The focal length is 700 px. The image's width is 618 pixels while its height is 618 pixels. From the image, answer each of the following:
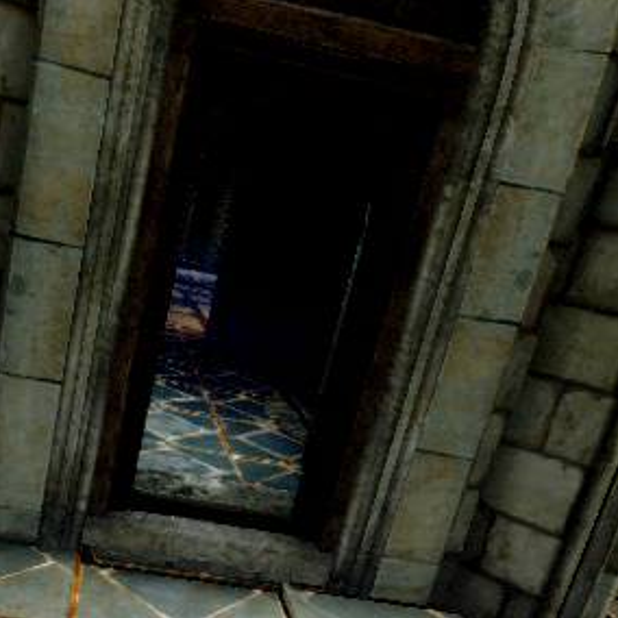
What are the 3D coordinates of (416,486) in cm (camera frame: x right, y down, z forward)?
(55, 97, 384)

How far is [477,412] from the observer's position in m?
3.86

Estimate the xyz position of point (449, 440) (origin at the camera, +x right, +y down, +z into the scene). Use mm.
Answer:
(709, 721, 3844)

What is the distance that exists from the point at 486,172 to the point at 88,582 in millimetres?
2781

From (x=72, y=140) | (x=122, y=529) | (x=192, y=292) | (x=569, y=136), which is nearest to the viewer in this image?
(x=72, y=140)

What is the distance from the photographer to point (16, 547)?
10.9 feet

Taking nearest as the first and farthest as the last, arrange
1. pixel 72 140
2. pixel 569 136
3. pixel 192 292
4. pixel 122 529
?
pixel 72 140 → pixel 122 529 → pixel 569 136 → pixel 192 292

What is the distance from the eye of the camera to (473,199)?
3.67 m

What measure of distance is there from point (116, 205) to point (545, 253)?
213 centimetres

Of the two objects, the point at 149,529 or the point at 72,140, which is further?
the point at 149,529

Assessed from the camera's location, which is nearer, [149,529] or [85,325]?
[85,325]

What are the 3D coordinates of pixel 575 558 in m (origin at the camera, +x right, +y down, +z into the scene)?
(1.32, 1.29, 3.74)

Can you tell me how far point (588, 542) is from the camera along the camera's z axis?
380 centimetres

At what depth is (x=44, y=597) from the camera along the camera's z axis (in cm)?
295

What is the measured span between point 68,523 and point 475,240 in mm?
2491

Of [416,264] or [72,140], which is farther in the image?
[416,264]

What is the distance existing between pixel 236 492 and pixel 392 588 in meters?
1.17

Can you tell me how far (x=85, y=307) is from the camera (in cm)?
321

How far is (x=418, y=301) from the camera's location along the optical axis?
370 centimetres

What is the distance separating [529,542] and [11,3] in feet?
11.8

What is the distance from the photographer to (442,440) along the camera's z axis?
12.6 ft

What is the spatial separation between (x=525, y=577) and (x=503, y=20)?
8.99 feet

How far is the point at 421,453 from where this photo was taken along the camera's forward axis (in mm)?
3815
